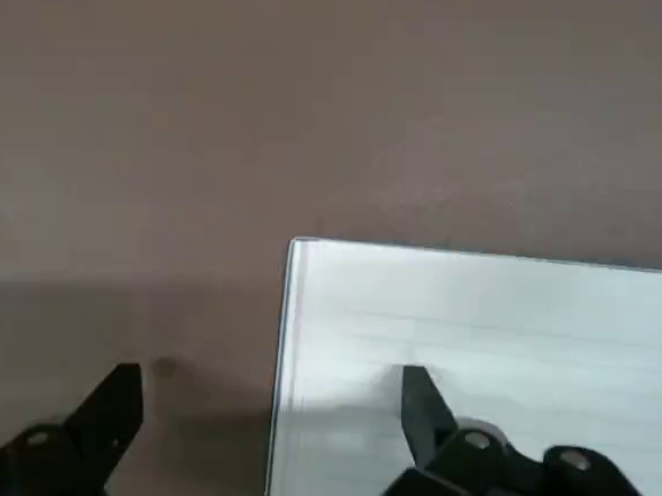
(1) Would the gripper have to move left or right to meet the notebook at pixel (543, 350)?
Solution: It's right for the notebook at pixel (543, 350).
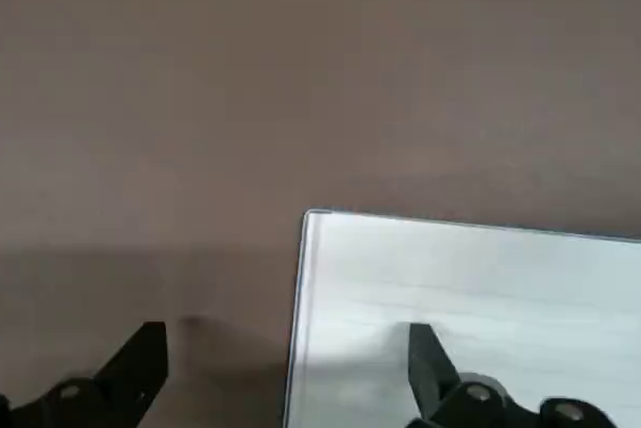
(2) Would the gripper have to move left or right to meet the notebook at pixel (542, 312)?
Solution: It's right for the notebook at pixel (542, 312).
